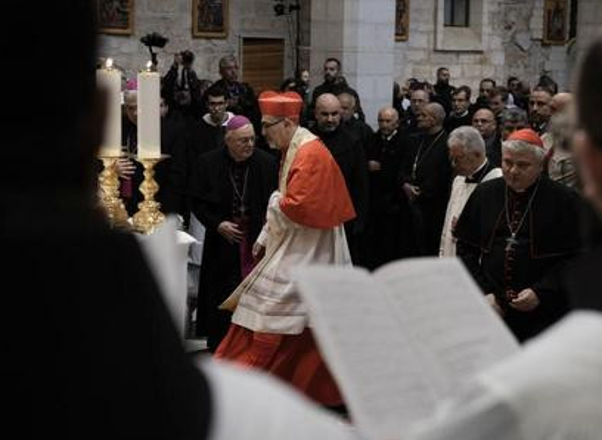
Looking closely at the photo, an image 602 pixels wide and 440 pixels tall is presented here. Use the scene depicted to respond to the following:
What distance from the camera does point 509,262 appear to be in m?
4.48

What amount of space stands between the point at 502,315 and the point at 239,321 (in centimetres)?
172

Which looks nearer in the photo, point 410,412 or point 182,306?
point 410,412

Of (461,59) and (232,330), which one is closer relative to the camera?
(232,330)

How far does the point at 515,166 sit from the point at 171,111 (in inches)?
201

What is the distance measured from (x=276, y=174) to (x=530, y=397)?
5276mm

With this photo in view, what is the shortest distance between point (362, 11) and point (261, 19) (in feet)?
17.0

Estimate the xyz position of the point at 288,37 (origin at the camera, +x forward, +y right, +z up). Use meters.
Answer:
(15.07, -0.19, 2.73)

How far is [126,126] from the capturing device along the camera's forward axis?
7.17 m

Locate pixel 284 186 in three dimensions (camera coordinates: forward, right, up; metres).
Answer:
(5.59, -0.09, 0.18)

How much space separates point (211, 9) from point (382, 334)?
1304 centimetres

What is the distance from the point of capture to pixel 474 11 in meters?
16.8

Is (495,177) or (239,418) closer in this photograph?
(239,418)

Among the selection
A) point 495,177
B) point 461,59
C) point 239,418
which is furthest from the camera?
point 461,59

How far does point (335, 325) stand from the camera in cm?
145

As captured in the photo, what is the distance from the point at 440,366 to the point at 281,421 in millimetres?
766

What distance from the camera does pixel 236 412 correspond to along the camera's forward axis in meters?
0.80

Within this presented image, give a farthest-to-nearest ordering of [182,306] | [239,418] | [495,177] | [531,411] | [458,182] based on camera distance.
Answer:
[458,182]
[495,177]
[182,306]
[531,411]
[239,418]

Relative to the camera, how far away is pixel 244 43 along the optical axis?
14621mm

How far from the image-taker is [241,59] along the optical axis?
47.7ft

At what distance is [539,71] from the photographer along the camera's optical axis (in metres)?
17.8

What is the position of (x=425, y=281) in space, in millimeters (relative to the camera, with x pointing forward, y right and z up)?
(1615, 199, -98)

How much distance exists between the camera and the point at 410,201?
761 cm
